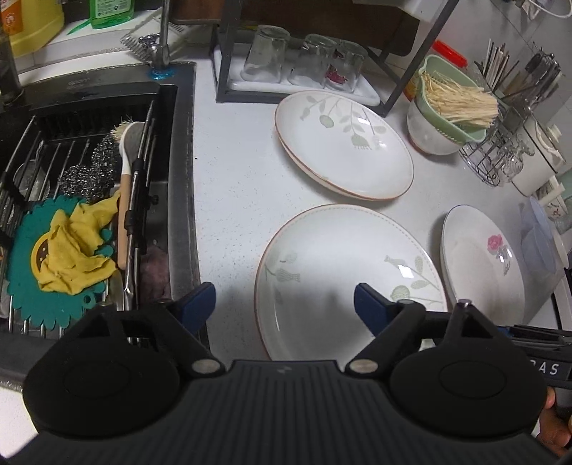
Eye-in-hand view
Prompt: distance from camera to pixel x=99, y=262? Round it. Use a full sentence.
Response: The distance between the lens and pixel x=99, y=262 is 24 centimeters.

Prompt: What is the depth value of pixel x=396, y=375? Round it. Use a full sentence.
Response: Pixel x=396, y=375 is at a depth of 5 centimeters.

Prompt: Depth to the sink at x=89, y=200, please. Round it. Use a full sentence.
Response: The range from the camera to the sink at x=89, y=200 is 27 centimeters.

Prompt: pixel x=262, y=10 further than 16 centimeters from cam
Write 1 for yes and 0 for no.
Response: 1

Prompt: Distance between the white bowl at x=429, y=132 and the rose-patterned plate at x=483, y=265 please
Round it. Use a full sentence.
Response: Going straight from the white bowl at x=429, y=132 to the rose-patterned plate at x=483, y=265 covers 21 centimeters.

